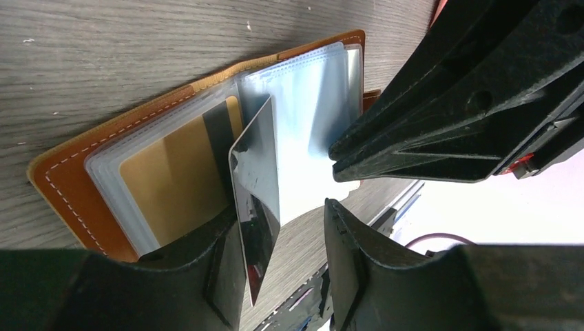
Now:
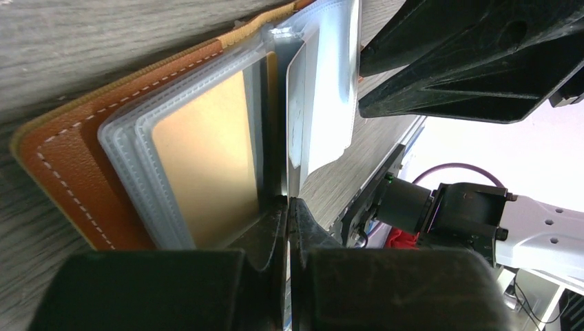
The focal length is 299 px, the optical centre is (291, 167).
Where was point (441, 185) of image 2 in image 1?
[428, 251]
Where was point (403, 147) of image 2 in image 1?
[395, 211]
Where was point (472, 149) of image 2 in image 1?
[465, 221]
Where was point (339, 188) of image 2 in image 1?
[318, 240]
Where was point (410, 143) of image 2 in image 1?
[404, 209]
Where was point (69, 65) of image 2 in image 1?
[66, 90]
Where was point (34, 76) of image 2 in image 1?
[37, 94]
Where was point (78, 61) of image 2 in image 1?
[75, 88]
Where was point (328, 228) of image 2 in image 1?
[306, 281]
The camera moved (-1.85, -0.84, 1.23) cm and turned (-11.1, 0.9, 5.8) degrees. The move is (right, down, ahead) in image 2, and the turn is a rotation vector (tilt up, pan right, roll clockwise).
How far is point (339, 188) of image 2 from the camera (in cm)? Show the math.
Match in image 1: (318, 240)
Lens distortion: small
Without the rotation = (318, 240) rotated by (11.1, -0.9, -5.8) degrees = (317, 178)
Disparity in x = 317 - 339 = -22 px
Pixels from centre = 317 - 291 = 26 px
Depth = (focal length · move right - pixels from centre · move ahead) / disparity = (299 · (-1.85) - 26 · 1.23) / (-22) = (-553.15 - 31.98) / (-22) = -585.13 / (-22) = 26.6 cm
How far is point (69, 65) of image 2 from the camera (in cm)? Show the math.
Match in image 1: (66, 90)
Lens distortion: small
Without the rotation = (66, 90) rotated by (11.1, -0.9, -5.8) degrees = (33, 49)
Disparity in x = 33 - 69 = -36 px
Pixels from centre = 33 - 291 = -258 px
Depth = (focal length · move right - pixels from centre · move ahead) / disparity = (299 · (-1.85) - (-258) · 1.23) / (-36) = (-553.15 - (-317.34)) / (-36) = -235.81 / (-36) = 6.6 cm
